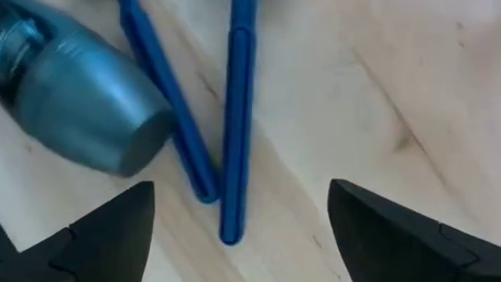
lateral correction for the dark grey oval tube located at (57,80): Left.
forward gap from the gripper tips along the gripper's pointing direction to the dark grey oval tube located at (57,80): 2.4 cm.
